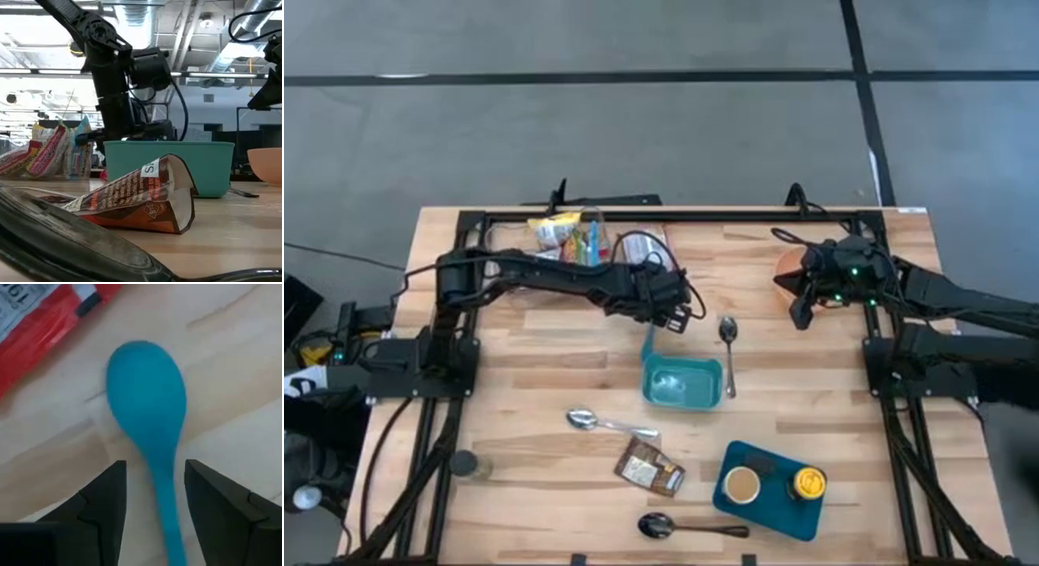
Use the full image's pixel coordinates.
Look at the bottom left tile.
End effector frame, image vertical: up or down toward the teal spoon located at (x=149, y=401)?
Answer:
up
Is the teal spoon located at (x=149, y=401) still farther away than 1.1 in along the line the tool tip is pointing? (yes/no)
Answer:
no
